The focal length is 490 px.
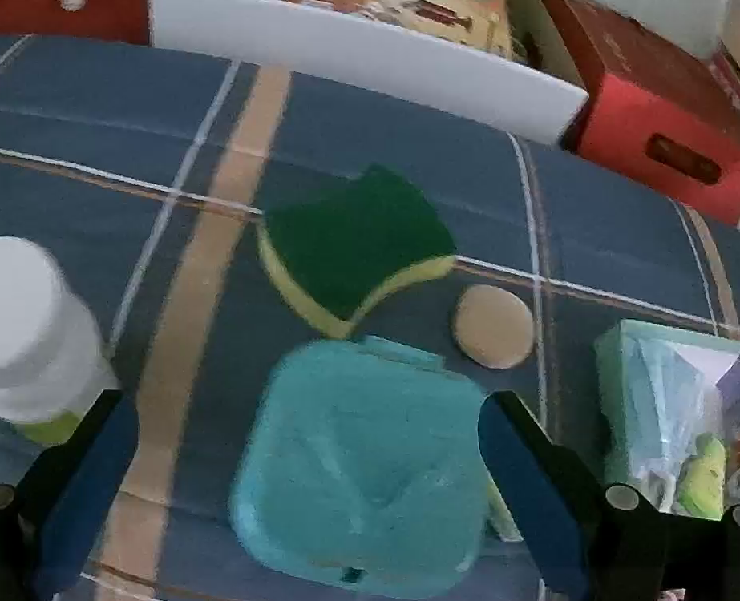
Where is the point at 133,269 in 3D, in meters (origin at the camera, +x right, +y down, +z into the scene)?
(-0.127, -0.016, 0.244)

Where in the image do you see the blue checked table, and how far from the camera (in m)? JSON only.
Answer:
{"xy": [25, 131], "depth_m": 0.260}

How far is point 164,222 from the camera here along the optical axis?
10.33 inches

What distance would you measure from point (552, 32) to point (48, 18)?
1.779 feet

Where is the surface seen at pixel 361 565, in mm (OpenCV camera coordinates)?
(0, 81, 136)

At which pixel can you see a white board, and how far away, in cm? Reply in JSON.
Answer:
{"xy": [364, 58], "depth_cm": 38.4}

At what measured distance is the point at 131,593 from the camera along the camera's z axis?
172 millimetres

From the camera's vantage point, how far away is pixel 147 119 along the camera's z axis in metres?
0.295

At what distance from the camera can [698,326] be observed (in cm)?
35.0

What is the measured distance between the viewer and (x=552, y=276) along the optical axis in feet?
1.071

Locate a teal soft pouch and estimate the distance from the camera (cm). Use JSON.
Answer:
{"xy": [364, 467], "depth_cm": 14.8}

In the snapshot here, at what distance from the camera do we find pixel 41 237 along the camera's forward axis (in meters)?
0.232

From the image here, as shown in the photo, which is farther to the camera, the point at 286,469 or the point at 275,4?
the point at 275,4

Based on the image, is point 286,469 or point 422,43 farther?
point 422,43

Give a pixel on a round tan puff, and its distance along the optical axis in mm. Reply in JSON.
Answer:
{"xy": [492, 326], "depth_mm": 278}

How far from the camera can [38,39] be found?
0.312 meters

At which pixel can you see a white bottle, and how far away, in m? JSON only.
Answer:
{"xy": [9, 323], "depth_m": 0.121}

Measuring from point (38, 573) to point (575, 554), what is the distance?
3.34 inches

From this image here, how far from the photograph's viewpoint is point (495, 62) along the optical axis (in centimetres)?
38.7

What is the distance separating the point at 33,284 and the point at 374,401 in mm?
117

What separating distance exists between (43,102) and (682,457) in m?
0.498

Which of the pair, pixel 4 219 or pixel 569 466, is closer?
pixel 569 466

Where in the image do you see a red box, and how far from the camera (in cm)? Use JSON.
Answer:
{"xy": [652, 99], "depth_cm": 45.9}
